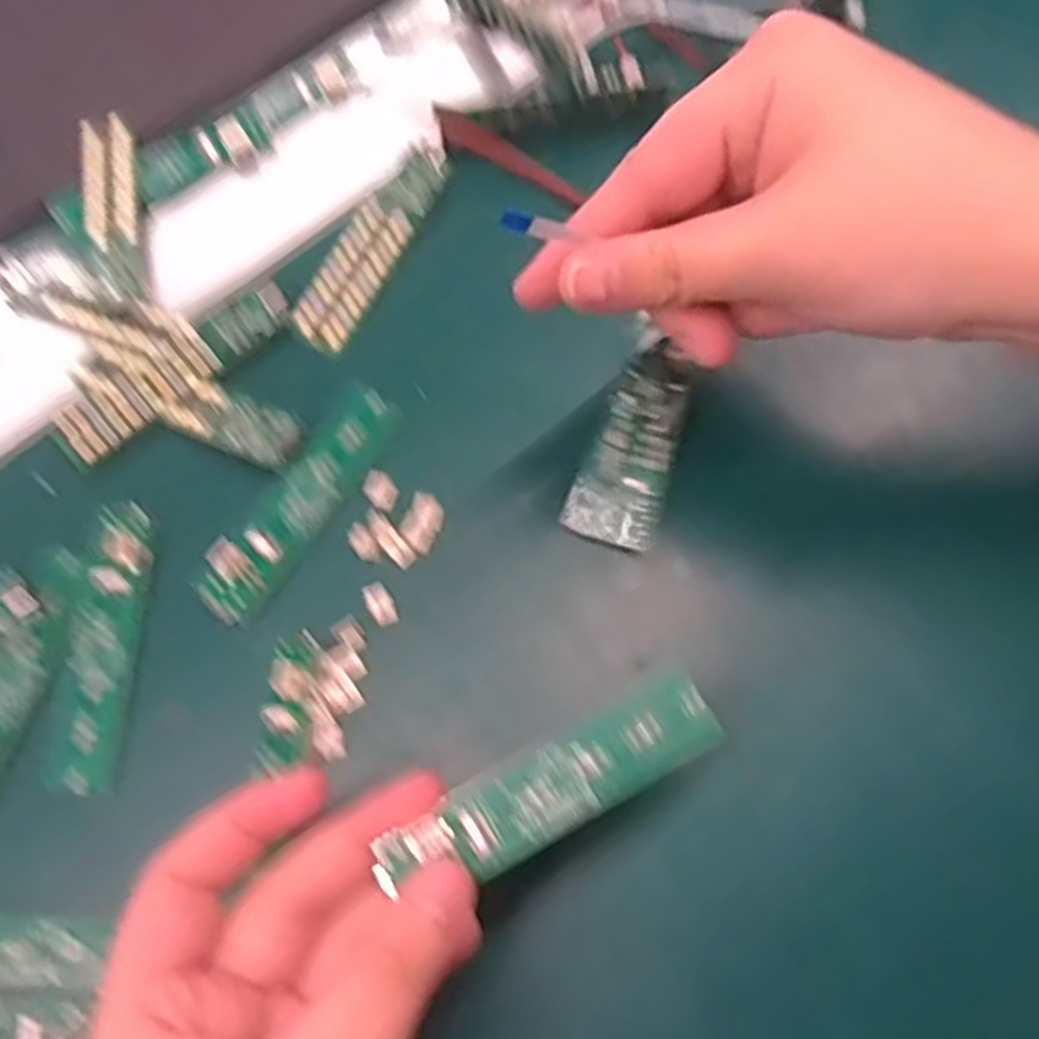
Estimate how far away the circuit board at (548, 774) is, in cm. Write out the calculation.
Edges: (379, 888), (704, 701)
Real size ≈ 8.7 cm
Size in pixels = √((704 - 379)² + (888 - 701)²) = 375 px
Focal length ≈ 920 px
Distance = focal length × real size / size in pixels = 920 × 8.7 / 375 = 21.3 cm
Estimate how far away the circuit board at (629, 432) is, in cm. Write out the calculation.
Edges: (668, 340), (589, 539)
Real size ≈ 6.6 cm
Size in pixels = √((668 - 589)² + (539 - 340)²) = 214 px
Distance = focal length × real size / size in pixels = 920 × 6.6 / 214 = 28.4 cm
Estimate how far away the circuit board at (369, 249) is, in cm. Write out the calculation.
Edges: (439, 145), (312, 347)
Real size ≈ 8.2 cm
Size in pixels = √((439 - 312)² + (347 - 145)²) = 239 px
Distance = focal length × real size / size in pixels = 920 × 8.2 / 239 = 31.6 cm
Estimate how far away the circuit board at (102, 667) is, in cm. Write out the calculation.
Edges: (128, 500), (74, 795)
Real size ≈ 8.9 cm
Size in pixels = √((128 - 74)² + (795 - 500)²) = 300 px
Distance = focal length × real size / size in pixels = 920 × 8.9 / 300 = 27.3 cm
